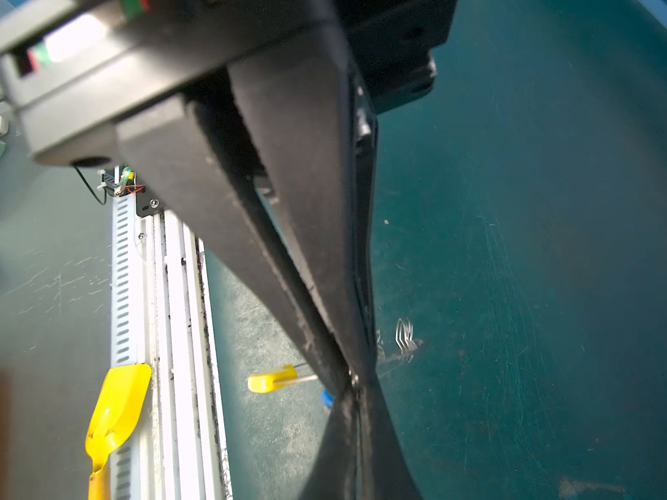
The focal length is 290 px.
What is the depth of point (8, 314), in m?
0.436
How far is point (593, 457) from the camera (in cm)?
27.1
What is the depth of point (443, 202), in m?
0.376
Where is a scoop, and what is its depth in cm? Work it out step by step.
Pixel: (116, 413)
Opposite edges: (90, 422), (130, 436)
Apparent span = sqrt((130 - 90)**2 + (436 - 422)**2) = 42 px
True span ~ 4.9 cm
Distance from the camera = focal length * true span / apparent span = 290 * 4.9 / 42 = 33.8 cm
